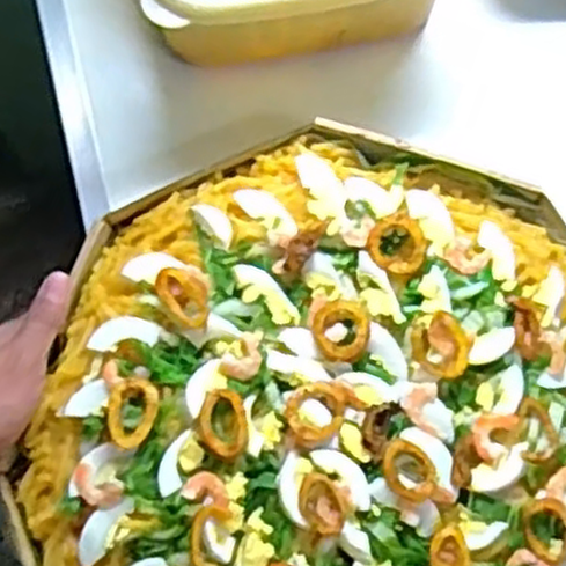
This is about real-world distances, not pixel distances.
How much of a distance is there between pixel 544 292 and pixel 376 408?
0.125 m

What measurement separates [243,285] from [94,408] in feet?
0.350

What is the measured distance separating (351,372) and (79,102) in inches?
10.17

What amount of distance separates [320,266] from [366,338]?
0.164ft

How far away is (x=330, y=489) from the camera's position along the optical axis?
1.623 ft

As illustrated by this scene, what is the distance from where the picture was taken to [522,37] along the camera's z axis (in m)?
0.608

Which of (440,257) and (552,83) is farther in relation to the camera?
(552,83)

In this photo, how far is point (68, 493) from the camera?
1.623 feet

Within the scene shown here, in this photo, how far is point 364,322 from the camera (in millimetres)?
508

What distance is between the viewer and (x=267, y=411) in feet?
1.661

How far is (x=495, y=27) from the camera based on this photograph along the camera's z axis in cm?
60.8

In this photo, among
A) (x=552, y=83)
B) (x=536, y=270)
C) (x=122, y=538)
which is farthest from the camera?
(x=552, y=83)

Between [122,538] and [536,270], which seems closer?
[122,538]

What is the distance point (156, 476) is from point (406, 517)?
0.449 feet

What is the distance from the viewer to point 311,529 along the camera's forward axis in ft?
1.616

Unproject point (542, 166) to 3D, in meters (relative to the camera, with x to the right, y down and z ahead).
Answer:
(0.181, -0.082, 0.608)

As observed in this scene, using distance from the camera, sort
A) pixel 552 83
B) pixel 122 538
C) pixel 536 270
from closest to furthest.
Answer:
pixel 122 538 < pixel 536 270 < pixel 552 83

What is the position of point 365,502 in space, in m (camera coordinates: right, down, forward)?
(0.045, 0.118, 0.496)

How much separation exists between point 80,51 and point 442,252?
28.2cm

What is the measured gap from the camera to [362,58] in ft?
2.003

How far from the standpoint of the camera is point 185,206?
0.535m

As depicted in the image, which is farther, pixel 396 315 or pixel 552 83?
pixel 552 83

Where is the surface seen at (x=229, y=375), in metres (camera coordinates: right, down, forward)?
(-0.030, 0.051, 0.504)
